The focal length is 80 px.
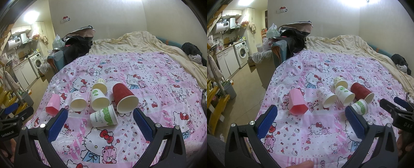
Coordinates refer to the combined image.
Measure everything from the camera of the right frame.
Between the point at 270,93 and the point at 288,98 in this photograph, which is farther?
the point at 270,93

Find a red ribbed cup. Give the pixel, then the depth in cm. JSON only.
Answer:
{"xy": [361, 92], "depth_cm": 31.7}

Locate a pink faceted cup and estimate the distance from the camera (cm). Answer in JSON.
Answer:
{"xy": [297, 101], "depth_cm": 25.8}

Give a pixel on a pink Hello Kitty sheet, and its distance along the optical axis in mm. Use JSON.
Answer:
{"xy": [317, 129], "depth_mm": 242}

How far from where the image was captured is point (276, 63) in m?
0.544

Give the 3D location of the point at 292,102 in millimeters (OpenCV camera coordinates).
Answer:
(-60, 67, 254)

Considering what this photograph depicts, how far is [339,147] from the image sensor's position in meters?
0.171

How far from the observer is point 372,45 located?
1053mm

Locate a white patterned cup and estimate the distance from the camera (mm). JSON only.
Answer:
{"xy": [326, 98], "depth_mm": 285}

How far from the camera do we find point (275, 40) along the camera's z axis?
2.248 ft

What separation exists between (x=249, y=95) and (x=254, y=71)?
850 millimetres

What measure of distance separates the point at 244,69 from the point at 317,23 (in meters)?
2.295

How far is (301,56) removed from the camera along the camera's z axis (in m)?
0.631

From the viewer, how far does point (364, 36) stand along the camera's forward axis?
49.05 inches

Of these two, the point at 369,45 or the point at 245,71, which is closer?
the point at 369,45

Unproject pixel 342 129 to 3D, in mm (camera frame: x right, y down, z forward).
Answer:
(112, 167, 237)

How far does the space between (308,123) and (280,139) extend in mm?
117

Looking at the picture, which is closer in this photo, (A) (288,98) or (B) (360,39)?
(A) (288,98)

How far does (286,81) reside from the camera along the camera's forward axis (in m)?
0.418

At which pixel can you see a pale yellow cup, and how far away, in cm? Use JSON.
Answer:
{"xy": [340, 82], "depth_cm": 36.7}

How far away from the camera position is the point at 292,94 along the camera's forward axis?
29.2 centimetres

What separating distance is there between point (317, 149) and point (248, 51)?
3210mm
